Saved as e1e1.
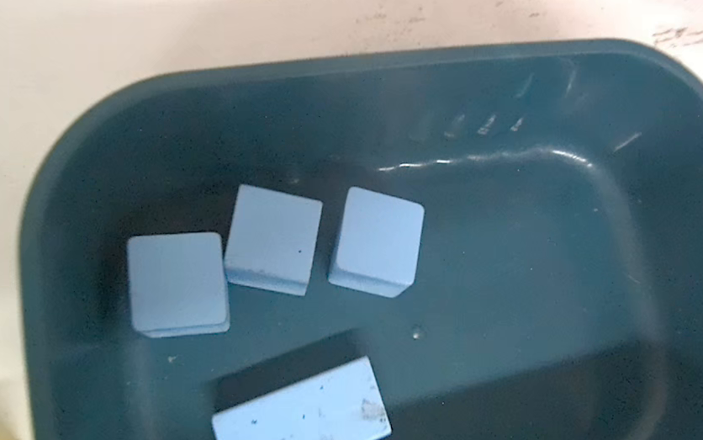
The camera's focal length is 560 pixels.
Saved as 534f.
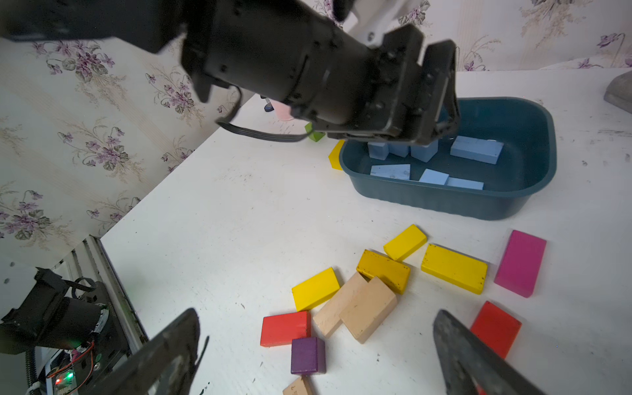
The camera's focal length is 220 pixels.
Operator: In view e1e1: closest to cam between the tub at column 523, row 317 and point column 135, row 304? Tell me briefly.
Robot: Pretty sure it's point column 135, row 304.
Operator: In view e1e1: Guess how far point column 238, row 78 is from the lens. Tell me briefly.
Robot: The depth is 19cm.
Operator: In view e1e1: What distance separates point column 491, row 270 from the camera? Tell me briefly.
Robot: Around 24cm.
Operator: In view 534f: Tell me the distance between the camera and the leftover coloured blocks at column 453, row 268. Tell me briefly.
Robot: Maybe 25cm.
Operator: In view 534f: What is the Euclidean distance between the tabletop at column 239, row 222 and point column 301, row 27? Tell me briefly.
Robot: Looks like 36cm.
